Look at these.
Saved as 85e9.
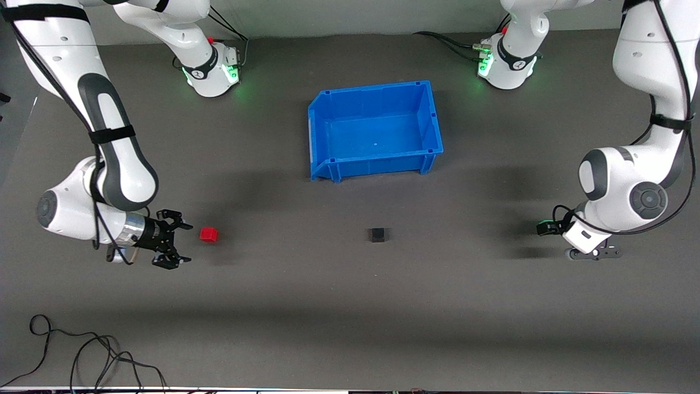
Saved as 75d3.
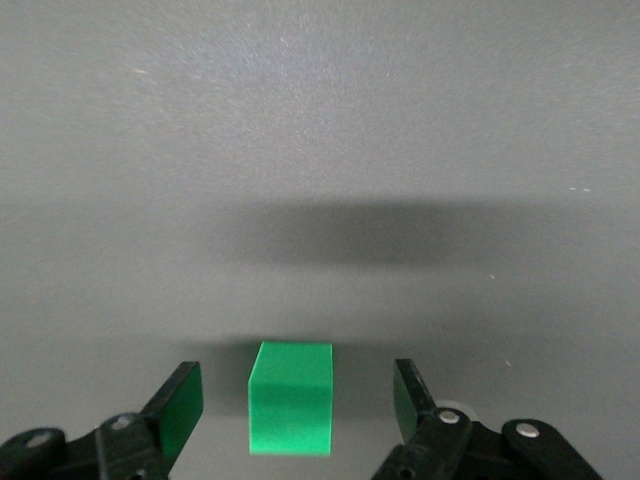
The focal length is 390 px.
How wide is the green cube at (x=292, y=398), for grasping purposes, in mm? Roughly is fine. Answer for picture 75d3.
Approximately 35 millimetres.
